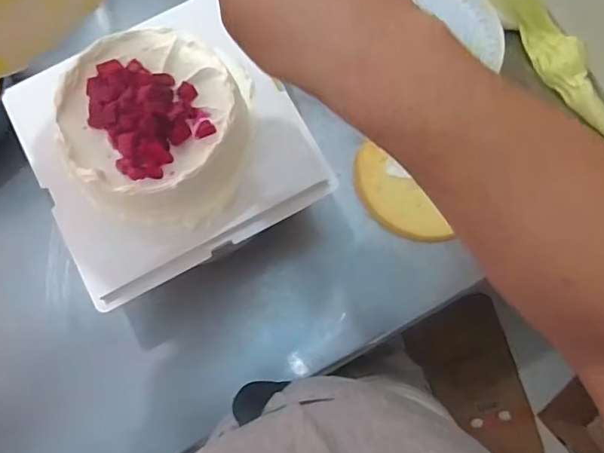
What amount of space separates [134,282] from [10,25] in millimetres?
287

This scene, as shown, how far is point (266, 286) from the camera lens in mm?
678

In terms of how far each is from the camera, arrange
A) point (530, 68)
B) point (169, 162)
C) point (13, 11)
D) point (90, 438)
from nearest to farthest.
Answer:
point (13, 11), point (169, 162), point (90, 438), point (530, 68)

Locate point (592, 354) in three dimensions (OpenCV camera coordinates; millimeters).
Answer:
(146, 65, 262)

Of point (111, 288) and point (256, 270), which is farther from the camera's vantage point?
point (256, 270)

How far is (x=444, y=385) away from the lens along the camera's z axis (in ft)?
4.917

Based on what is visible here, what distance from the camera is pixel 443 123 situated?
219mm

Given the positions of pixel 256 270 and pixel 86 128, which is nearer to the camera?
pixel 86 128

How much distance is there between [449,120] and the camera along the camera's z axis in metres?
0.219

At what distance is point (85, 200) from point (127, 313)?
0.589ft

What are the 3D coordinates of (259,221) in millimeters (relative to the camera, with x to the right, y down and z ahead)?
(-47, -4, 560)

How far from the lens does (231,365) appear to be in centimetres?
65.5

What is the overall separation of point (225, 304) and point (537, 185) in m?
0.505

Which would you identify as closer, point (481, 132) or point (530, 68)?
point (481, 132)

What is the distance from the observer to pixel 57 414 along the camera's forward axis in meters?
0.616

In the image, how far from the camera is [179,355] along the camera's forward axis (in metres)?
0.650

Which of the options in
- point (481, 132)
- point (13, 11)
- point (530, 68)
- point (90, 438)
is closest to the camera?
point (481, 132)

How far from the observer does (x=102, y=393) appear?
62.5 centimetres

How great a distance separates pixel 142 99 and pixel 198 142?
6.8 centimetres

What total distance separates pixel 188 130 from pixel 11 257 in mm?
381

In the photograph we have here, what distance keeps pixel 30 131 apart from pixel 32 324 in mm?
259

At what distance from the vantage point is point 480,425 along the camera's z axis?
1397mm

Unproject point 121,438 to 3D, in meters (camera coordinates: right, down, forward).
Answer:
(-0.221, 0.260, 0.610)
